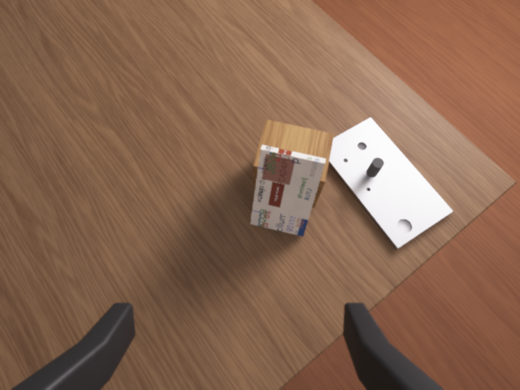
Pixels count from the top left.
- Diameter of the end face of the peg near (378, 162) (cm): 1.6
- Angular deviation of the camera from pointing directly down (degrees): 23
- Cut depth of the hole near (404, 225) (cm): 0.4
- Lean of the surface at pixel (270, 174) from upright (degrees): 24
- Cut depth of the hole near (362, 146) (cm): 0.6
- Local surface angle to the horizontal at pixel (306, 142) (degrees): 0
